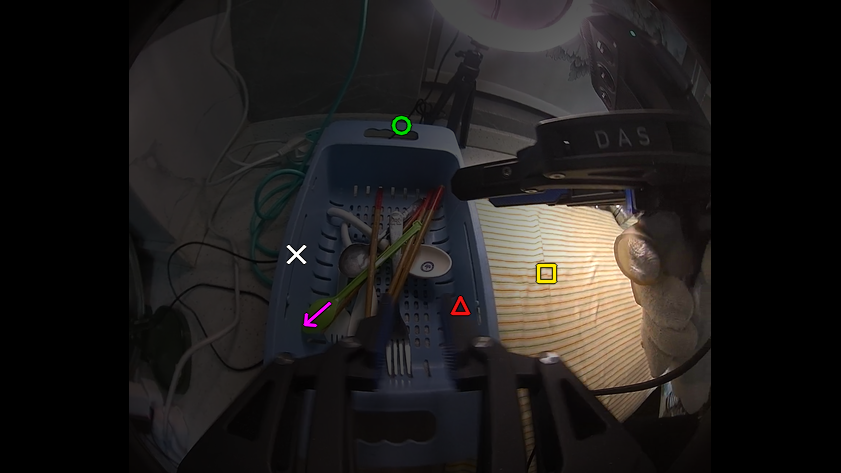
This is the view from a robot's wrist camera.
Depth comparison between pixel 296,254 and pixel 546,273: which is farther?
pixel 546,273
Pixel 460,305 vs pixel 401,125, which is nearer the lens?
pixel 460,305
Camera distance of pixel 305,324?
6.9 inches
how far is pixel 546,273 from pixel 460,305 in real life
5.1 inches
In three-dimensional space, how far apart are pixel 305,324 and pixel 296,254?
2.5 inches
